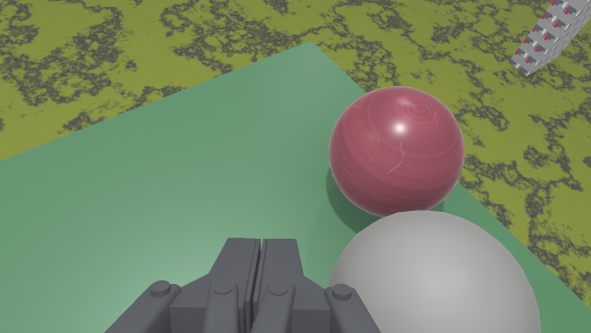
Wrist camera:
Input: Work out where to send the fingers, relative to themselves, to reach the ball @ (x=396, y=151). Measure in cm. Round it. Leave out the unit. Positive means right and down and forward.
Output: [+5, -2, +3]
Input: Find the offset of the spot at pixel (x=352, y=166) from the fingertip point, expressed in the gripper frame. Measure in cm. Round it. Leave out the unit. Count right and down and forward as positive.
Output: [+3, -2, +4]
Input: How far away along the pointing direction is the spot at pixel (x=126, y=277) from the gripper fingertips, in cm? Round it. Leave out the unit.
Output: 3
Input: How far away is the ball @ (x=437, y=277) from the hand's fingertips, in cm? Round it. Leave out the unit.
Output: 5
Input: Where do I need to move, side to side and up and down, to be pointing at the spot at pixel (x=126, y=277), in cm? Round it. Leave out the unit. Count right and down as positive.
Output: [-6, +3]
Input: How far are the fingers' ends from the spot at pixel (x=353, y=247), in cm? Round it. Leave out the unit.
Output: 3
